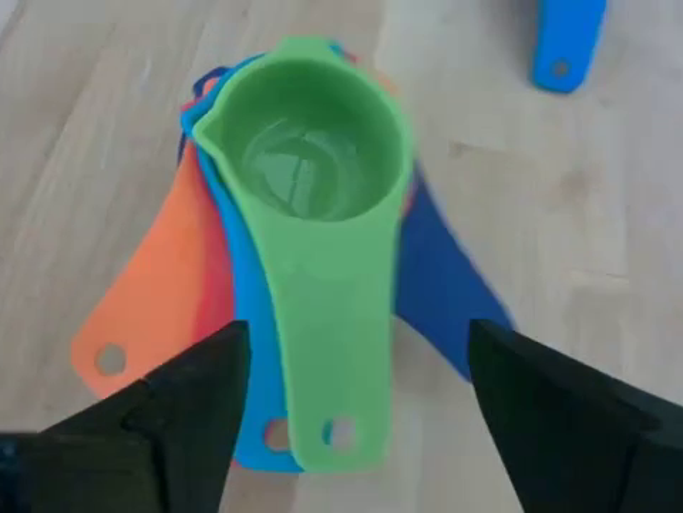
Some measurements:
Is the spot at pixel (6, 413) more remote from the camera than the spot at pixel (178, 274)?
Yes

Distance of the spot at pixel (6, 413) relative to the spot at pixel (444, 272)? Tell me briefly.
roughly 6.8in

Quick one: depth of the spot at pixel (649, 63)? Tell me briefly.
11.1in.

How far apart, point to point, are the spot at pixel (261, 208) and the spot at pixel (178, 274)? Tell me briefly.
Somewhere around 1.4in.

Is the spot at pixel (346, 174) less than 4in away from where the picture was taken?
No

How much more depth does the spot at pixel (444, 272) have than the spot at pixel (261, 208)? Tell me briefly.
Roughly 1.2in.

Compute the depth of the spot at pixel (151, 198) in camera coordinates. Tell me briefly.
Depth: 8.1in.

